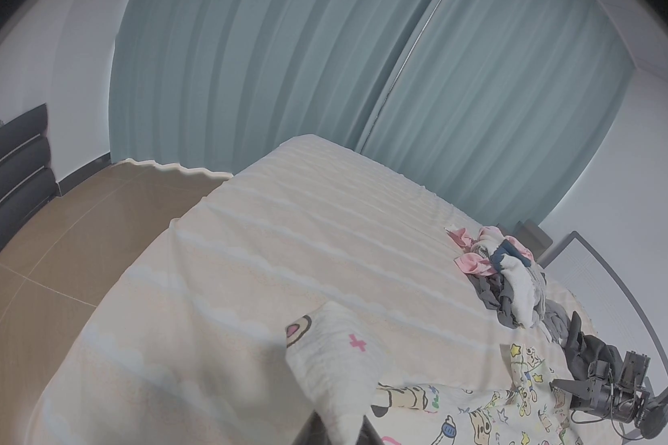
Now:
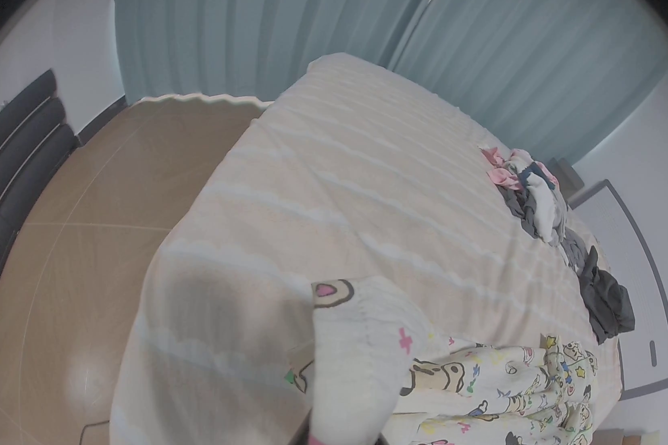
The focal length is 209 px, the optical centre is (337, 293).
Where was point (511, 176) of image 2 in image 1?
[482, 261]
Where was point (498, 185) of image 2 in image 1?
[468, 274]
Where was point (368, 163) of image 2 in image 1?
[291, 284]
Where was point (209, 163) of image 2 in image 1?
hidden
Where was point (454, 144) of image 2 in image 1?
[416, 232]
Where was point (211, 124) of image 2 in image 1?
[182, 198]
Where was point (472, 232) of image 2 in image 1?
[435, 363]
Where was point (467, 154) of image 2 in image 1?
[432, 242]
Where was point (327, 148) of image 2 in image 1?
[239, 265]
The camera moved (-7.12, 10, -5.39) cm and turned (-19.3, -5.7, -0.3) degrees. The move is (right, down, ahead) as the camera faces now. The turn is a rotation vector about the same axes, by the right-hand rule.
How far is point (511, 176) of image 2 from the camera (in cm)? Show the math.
In image 1: (482, 261)
Lens distortion: too large to triangulate
Depth ~ 42.4 cm
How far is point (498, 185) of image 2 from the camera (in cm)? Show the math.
In image 1: (468, 274)
Lens distortion: too large to triangulate
Depth ~ 42.2 cm
